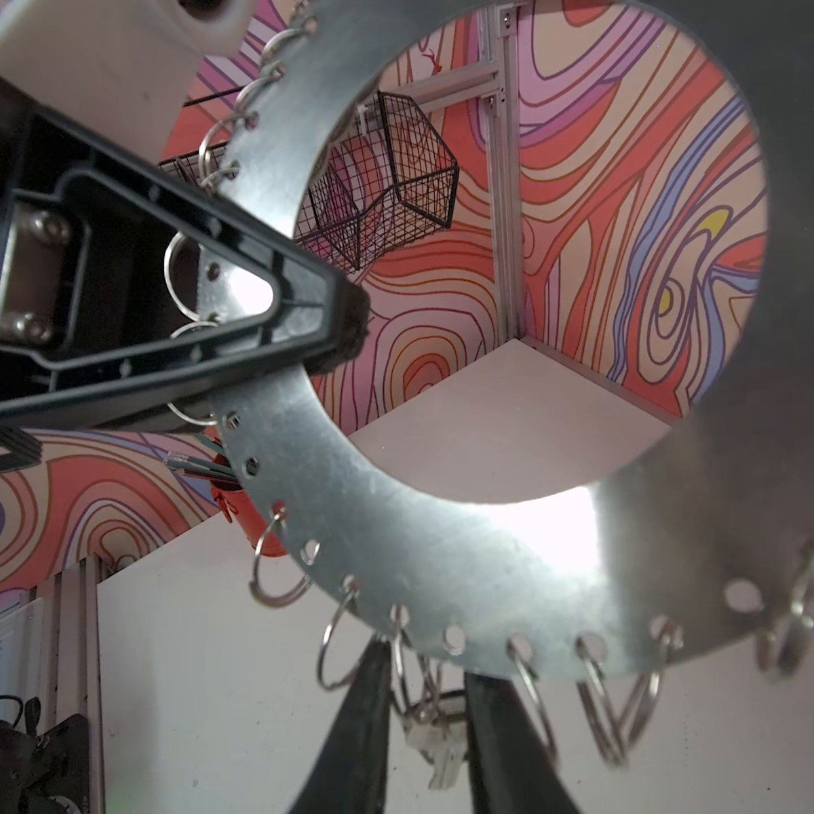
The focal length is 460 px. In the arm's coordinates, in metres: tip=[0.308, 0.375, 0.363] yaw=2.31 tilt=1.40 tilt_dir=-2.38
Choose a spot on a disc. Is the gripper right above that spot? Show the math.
Disc: pixel (431, 543)
Spot straight below the gripper: (428, 666)
Offset right in the picture ≈ 0.004 m
Offset up in the picture ≈ 0.009 m
Picture right, in the arm's axes = (cos(yaw), sin(yaw)) = (cos(2.31), sin(2.31)) = (-0.674, 0.739)
Picture up, in the arm's axes = (-sin(yaw), cos(yaw)) = (-0.739, -0.674)
Move = offset right × picture right + offset up × picture up = 0.004 × (-0.674, 0.739) + 0.009 × (-0.739, -0.674) = (-0.009, -0.003) m
Goal = tip + move = (0.308, 0.375) + (-0.009, -0.003) = (0.299, 0.372) m
Distance to move = √((-0.009)² + (-0.003)²) = 0.009 m
Lined up (within 0.02 m)? 0.009 < 0.02, so yes
